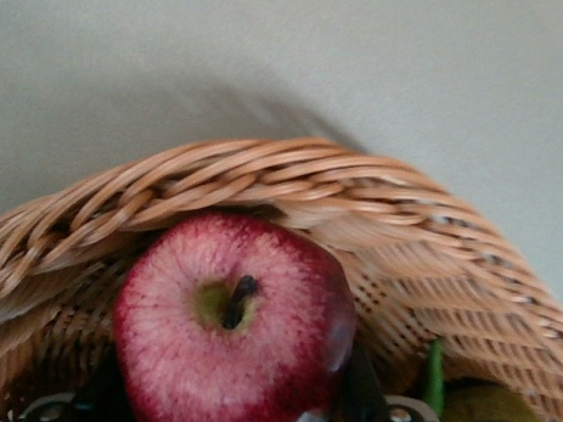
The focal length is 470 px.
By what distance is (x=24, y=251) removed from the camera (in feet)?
0.389

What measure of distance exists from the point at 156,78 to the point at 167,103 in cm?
1.0

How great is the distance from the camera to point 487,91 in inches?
8.18

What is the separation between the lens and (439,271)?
17.6 cm

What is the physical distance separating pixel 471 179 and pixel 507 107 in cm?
3.5

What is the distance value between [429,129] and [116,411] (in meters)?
0.163

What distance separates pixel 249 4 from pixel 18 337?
0.474 feet

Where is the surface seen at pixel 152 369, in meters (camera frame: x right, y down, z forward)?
(-0.034, 0.042, 0.124)

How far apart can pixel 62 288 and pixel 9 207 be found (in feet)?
0.143

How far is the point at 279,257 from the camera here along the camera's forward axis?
0.425ft

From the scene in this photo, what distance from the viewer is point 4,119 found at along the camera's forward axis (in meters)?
0.168

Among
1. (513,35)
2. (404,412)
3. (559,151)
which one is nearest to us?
(404,412)

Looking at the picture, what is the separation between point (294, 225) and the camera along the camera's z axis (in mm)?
175

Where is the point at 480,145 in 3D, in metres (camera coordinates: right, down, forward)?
(0.090, -0.030, 0.216)

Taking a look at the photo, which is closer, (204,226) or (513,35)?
(204,226)

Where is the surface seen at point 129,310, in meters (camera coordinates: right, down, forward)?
(-0.041, 0.027, 0.127)

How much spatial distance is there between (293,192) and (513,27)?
5.58 inches

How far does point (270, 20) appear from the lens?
0.178 m

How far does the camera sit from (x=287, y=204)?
13.3cm

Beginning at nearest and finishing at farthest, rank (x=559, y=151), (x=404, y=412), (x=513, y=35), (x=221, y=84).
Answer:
(x=404, y=412) < (x=221, y=84) < (x=513, y=35) < (x=559, y=151)

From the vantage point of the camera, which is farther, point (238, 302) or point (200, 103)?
point (200, 103)

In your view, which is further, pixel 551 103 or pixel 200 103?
pixel 551 103

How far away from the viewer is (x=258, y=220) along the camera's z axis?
5.25 inches
